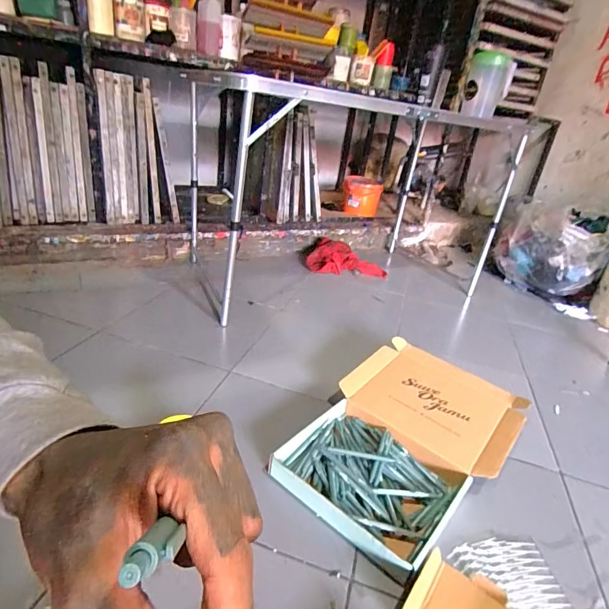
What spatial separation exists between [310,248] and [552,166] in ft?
4.542

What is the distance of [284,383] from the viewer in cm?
105.4

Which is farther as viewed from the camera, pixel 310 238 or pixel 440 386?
pixel 310 238

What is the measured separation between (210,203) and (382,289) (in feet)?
3.203

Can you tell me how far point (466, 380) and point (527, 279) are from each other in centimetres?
97.8

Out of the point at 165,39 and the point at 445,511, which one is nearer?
the point at 445,511

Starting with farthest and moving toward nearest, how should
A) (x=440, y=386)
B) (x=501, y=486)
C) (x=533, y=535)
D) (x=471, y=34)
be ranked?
(x=471, y=34) > (x=440, y=386) > (x=501, y=486) > (x=533, y=535)

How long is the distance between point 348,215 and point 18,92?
1413 mm

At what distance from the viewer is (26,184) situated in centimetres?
135.4

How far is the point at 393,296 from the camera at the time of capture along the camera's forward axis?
5.308ft

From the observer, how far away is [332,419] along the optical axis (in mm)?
896

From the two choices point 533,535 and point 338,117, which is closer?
point 533,535

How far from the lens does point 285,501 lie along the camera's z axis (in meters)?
0.745

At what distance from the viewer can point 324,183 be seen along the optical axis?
100.63 inches

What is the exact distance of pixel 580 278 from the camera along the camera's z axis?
1.599 m

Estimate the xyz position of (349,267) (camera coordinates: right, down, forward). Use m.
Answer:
(0.192, -0.157, 1.745)

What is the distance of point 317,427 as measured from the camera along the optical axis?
860mm

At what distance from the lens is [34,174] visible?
4.524 feet

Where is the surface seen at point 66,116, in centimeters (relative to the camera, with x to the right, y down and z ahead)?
(-76.8, -60.6, 131.7)

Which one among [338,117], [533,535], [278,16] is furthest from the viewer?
[338,117]

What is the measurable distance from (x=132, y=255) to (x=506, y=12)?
1753 millimetres

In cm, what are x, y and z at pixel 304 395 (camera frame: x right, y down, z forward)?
(-0.1, 22.8, 102.7)

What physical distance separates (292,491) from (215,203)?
1.599 metres
